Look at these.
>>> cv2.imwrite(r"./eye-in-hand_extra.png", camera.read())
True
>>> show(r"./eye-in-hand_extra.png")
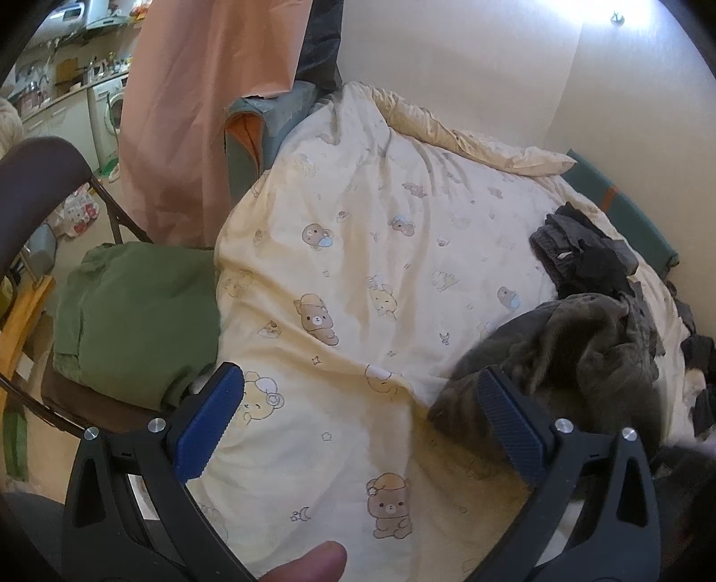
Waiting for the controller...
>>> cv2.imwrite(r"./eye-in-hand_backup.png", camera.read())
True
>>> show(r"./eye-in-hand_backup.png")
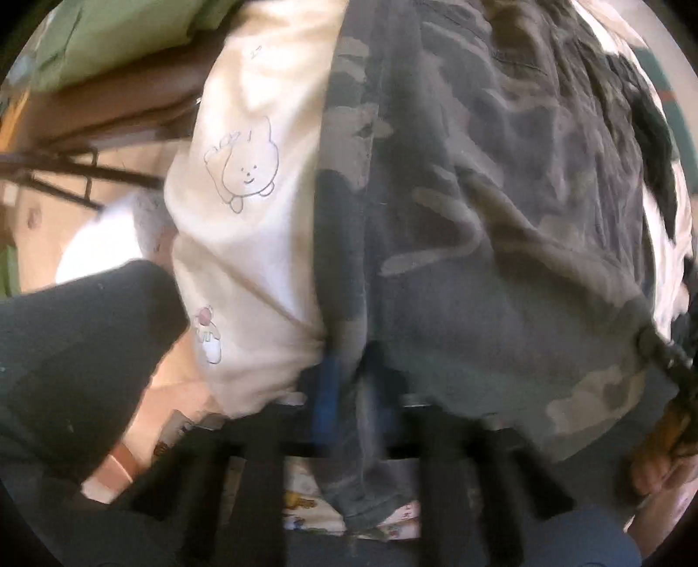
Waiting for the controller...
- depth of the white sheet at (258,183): 0.106 m
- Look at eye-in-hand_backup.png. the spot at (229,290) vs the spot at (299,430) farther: the spot at (229,290)
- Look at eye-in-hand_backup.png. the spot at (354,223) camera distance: 0.111 m
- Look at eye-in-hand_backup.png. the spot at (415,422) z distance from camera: 0.069 m
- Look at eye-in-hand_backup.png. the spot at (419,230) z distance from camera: 0.124 m
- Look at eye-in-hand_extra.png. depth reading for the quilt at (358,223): 0.469 m
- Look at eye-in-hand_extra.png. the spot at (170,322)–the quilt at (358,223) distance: 0.335 m
